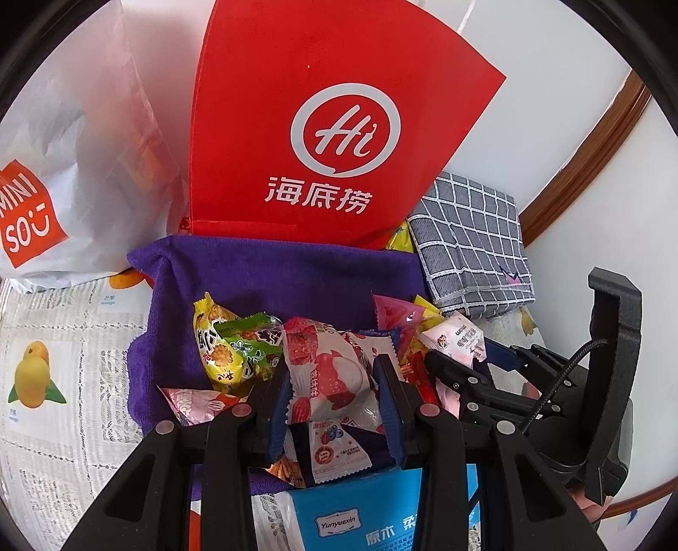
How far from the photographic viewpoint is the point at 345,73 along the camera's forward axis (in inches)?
4.80

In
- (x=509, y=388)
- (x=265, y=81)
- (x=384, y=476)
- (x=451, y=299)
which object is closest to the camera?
(x=265, y=81)

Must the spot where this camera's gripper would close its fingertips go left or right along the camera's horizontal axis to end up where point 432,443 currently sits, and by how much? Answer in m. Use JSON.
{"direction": "right", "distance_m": 0.028}

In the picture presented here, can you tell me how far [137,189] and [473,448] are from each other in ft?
0.818

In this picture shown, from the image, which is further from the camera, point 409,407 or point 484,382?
point 484,382

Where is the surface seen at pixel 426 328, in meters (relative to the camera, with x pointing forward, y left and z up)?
(0.229, -0.085, -0.032)

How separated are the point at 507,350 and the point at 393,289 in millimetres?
154

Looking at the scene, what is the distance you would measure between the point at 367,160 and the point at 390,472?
233mm

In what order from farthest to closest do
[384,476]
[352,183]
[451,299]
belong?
1. [451,299]
2. [352,183]
3. [384,476]

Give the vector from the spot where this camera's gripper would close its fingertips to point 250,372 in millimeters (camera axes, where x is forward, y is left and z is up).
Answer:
(38, 57, -20)

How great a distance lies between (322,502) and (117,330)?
20.8 centimetres

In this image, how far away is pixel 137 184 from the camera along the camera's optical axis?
146mm

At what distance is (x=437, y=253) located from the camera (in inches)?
11.39

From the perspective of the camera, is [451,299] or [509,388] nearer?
[451,299]

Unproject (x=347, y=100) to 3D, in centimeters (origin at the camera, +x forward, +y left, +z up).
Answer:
(14.1, -0.9, 13.1)

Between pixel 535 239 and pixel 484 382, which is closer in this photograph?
pixel 484 382

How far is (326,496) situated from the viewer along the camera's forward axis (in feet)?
0.395

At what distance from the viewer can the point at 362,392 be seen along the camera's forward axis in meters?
0.099

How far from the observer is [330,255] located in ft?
0.861

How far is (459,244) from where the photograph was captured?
32.7 centimetres

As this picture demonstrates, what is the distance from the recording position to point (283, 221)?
0.760ft

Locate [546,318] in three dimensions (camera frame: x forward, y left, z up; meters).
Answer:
(0.499, -0.543, -0.061)

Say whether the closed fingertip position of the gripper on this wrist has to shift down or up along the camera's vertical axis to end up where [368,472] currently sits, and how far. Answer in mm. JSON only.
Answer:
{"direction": "down", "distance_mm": 87}

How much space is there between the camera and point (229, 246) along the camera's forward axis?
0.222 meters

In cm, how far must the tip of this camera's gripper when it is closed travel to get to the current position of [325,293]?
14.0

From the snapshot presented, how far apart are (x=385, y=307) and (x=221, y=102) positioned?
219mm

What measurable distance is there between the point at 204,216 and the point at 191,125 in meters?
0.089
